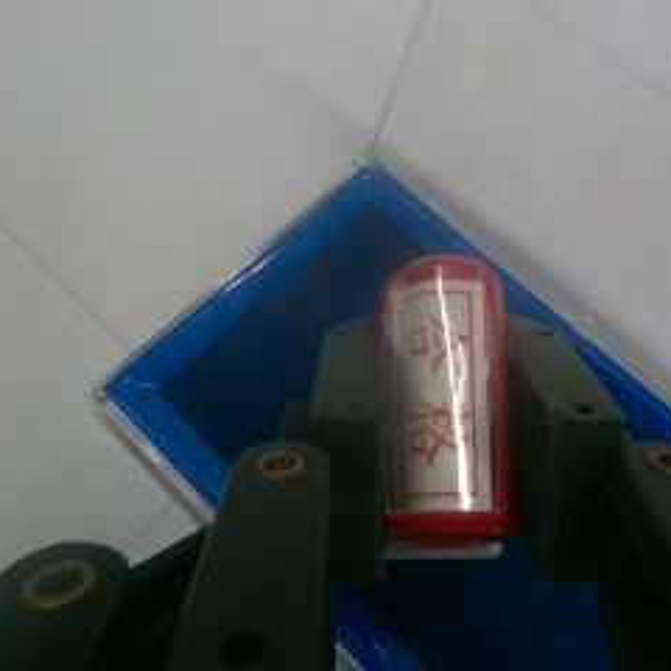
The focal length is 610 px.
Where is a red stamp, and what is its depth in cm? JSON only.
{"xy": [445, 401], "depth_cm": 9.1}
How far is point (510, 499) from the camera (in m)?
0.089
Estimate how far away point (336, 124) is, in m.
0.176
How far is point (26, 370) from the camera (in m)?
0.143
